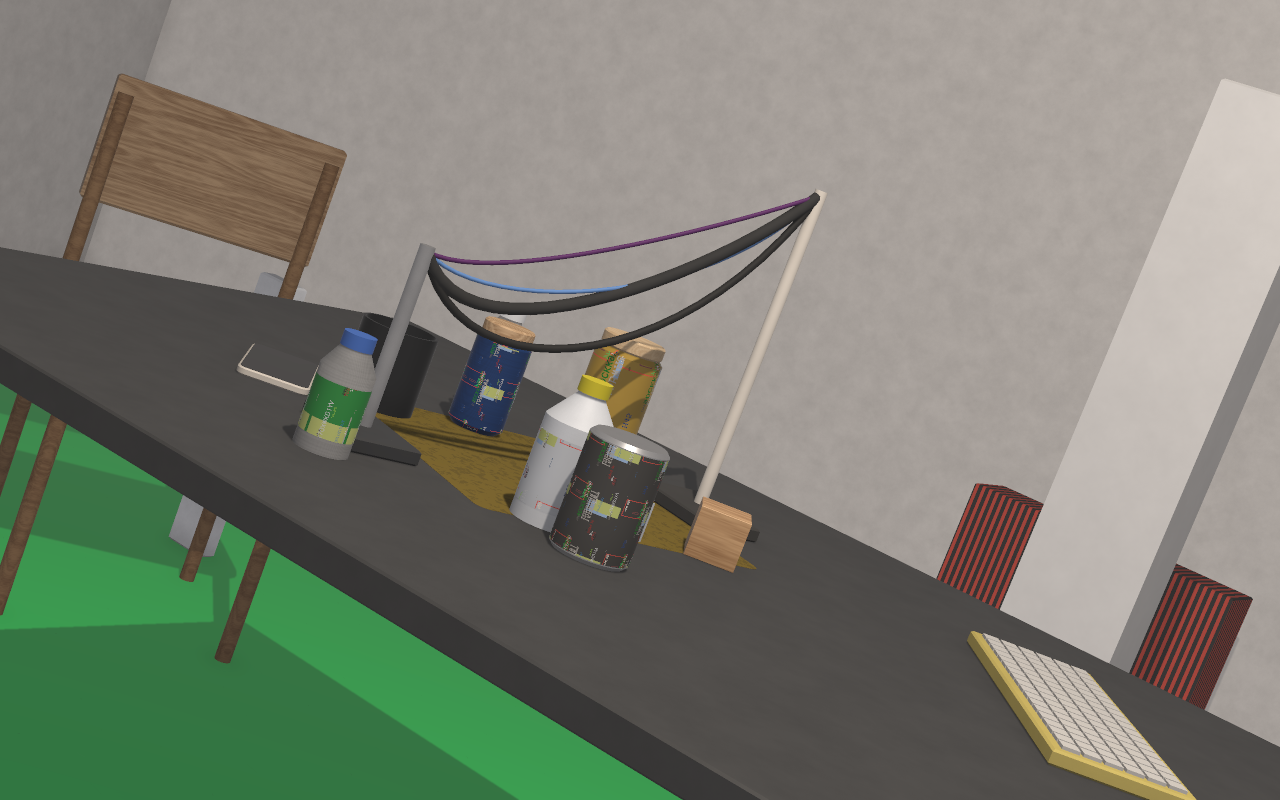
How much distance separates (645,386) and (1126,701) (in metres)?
0.588

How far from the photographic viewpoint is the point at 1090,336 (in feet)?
16.745

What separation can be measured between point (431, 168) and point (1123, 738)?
443.3 centimetres

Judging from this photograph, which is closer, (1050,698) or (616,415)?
(1050,698)

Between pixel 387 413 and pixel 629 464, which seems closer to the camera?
pixel 629 464

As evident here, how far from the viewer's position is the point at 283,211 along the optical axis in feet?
10.886

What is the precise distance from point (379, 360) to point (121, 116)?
1655mm

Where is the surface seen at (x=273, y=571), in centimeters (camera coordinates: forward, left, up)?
(368.1, 73.2, -34.3)

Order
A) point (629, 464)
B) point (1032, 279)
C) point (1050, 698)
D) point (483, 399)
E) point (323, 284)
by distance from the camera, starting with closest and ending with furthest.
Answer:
point (629, 464) → point (1050, 698) → point (483, 399) → point (1032, 279) → point (323, 284)

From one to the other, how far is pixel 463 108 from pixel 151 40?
45.46 inches

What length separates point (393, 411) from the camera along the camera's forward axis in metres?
1.875

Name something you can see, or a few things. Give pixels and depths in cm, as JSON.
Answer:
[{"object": "cube", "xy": [718, 534], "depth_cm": 175.0}, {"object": "bottle", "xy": [559, 452], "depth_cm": 162.8}]

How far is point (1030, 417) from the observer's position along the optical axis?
16.932ft

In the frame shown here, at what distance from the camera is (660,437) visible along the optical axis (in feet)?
18.155

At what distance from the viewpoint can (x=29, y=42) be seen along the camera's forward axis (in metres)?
5.576

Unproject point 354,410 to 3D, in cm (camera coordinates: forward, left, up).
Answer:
(159.8, 24.8, -0.9)

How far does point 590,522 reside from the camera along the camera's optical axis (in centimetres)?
156.3

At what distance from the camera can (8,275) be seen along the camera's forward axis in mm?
1850
